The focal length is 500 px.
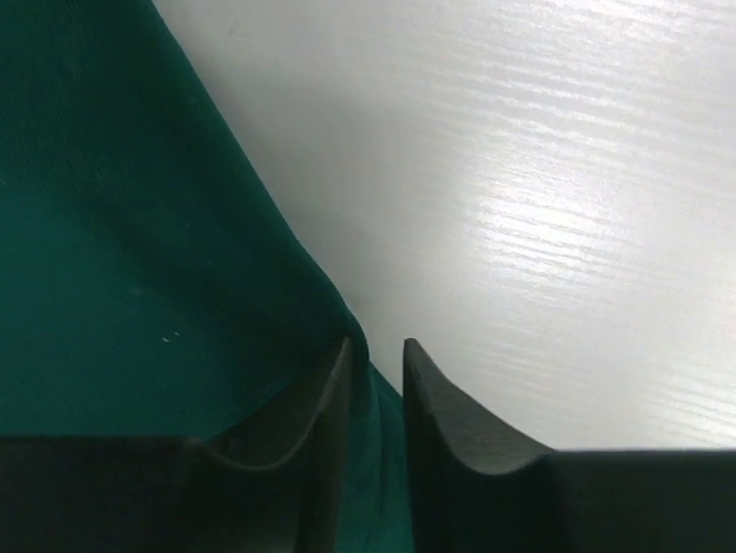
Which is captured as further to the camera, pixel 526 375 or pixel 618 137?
pixel 526 375

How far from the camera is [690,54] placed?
145mm

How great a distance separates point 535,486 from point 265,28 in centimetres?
15.2

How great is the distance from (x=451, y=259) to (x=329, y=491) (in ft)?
0.325

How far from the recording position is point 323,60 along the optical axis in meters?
0.154

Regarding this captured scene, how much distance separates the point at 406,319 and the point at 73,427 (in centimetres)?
13.5

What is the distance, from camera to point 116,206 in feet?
0.523

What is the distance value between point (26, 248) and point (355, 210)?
0.361 ft

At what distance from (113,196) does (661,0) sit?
0.567 ft

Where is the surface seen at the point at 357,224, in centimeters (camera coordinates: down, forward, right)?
(-1.8, 17.3, -0.4)

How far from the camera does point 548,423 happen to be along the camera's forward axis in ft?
0.656

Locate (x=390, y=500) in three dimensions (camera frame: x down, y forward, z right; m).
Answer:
(0.083, 0.184, 0.008)

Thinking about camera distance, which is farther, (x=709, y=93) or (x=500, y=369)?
(x=500, y=369)

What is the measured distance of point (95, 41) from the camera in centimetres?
14.1

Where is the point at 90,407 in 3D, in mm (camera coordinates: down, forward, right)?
(50, 189, -105)

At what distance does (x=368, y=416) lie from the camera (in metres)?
0.175

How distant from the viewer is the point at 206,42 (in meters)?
0.152

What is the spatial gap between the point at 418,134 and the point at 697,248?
0.336 ft

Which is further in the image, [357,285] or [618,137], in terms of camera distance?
[357,285]

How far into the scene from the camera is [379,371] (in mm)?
187

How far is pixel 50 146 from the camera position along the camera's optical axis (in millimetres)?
153
